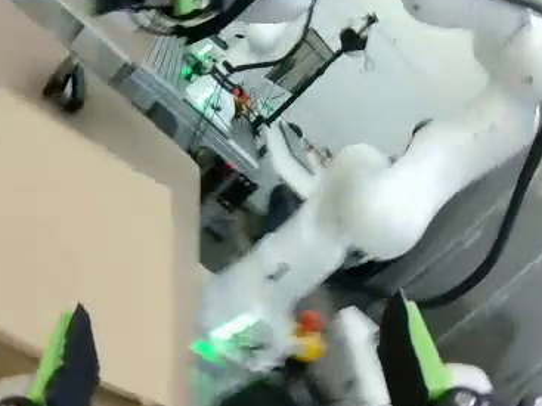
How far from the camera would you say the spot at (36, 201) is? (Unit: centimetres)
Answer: 33.0cm
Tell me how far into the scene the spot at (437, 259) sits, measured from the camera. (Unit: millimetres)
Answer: 3603mm
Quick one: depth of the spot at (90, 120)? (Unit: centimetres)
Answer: 70.5cm
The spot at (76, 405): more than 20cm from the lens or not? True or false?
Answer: False
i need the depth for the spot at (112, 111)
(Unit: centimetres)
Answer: 79.2cm
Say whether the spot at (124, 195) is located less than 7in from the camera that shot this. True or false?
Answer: False
